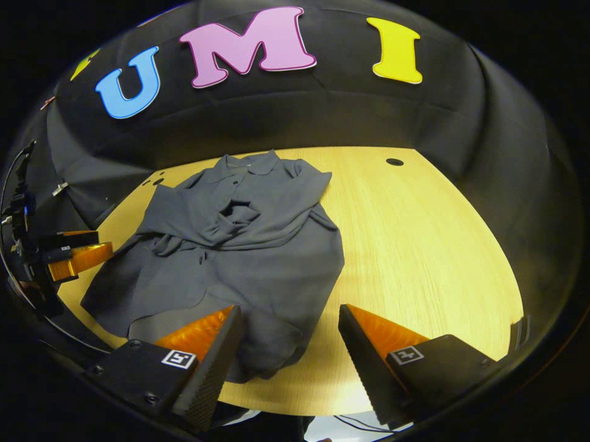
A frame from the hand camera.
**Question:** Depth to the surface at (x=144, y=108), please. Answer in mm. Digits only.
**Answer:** 416

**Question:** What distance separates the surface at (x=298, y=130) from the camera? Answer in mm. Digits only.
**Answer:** 587

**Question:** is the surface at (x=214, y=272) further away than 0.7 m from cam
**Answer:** No

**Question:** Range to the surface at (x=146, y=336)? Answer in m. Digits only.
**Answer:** 0.184

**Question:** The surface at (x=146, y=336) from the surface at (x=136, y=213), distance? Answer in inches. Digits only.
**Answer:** 18.9

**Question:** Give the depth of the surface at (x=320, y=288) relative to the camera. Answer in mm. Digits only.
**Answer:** 243

